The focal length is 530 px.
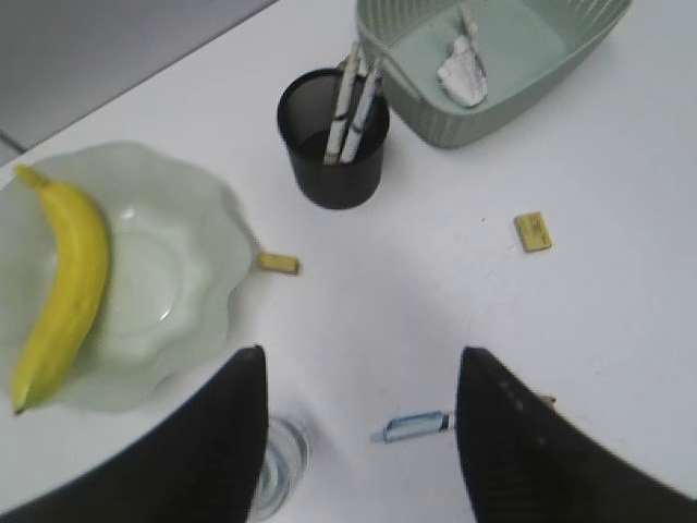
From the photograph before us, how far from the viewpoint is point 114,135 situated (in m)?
0.49

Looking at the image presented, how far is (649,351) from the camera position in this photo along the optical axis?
438 mm

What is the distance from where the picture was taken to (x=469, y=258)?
0.46 meters

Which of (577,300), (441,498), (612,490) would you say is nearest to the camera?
(612,490)

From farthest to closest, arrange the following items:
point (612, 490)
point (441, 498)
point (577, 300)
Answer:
point (577, 300) → point (441, 498) → point (612, 490)

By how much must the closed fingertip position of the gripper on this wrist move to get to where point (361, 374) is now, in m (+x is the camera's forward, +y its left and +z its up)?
(0.313, -0.008, -0.076)

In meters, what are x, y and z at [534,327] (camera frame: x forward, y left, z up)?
(0.443, -0.153, -0.071)

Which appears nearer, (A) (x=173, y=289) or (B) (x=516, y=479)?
(B) (x=516, y=479)

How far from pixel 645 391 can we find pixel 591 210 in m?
0.15

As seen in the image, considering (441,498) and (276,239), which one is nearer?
(441,498)

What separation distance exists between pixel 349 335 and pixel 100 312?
20.8cm

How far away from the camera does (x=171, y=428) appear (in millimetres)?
84

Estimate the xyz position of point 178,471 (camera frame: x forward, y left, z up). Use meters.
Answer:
(0.072, 0.023, -0.031)

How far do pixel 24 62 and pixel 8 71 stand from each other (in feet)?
0.04

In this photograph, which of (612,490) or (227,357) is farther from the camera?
(227,357)

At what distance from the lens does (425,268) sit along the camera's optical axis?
458 mm

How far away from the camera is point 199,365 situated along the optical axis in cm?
43.7

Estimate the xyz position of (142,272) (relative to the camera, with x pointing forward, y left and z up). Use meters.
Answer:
(0.459, 0.176, -0.027)

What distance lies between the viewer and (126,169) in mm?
432

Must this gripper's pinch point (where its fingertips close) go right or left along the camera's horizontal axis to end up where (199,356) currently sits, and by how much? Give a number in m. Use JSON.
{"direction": "left", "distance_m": 0.116}

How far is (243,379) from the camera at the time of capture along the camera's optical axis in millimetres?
100

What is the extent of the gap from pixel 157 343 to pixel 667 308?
42.2 cm

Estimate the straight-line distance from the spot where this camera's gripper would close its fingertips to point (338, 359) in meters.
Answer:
0.32

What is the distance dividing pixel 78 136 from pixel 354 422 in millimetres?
354

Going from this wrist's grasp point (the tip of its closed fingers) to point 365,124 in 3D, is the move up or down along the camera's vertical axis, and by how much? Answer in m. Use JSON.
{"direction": "up", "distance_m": 0.118}

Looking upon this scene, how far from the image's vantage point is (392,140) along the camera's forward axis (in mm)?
492

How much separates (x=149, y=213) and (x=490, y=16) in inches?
14.56
